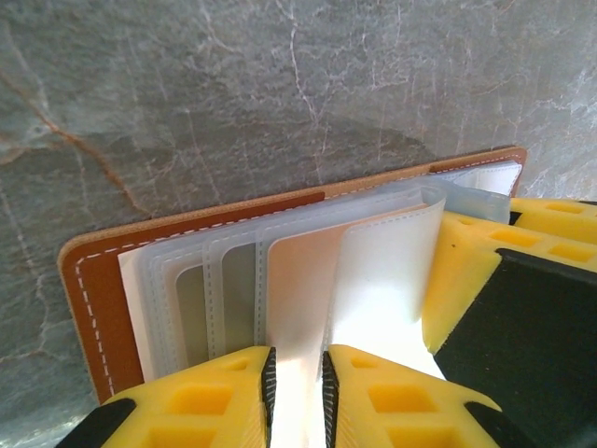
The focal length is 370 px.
Pixel (x=525, y=179) sits 160 mm from the camera.
Checking pixel (x=409, y=58) against pixel (x=109, y=276), the farther from the camera turns out to be pixel (x=409, y=58).
Of pixel (x=295, y=203) and pixel (x=544, y=180), the more distant from the viewpoint is pixel (x=544, y=180).
Along the camera's viewing axis, pixel (x=214, y=253) is 76 mm out.
